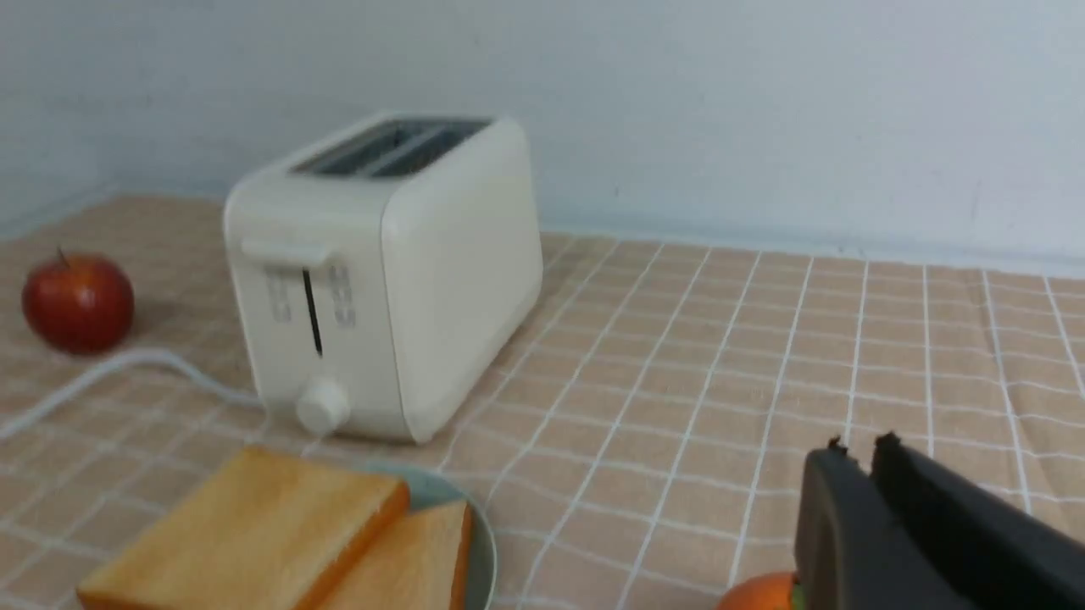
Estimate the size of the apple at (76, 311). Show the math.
Physical size ≈ 8.4 cm
Edge pixels: (73, 354), (82, 253)
Size in pixels = √((82 − 73)² + (354 − 253)²) = 101 px
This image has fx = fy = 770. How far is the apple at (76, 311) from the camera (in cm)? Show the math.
Distance = focal length × physical size / size in pixels = 770 × 8.4 / 101 = 64.0 cm
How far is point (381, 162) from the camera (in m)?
0.509
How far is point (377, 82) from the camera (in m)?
0.873
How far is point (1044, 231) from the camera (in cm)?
69.3
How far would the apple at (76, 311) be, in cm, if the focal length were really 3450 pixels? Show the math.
Distance = focal length × physical size / size in pixels = 3450 × 8.4 / 101 = 286.9 cm
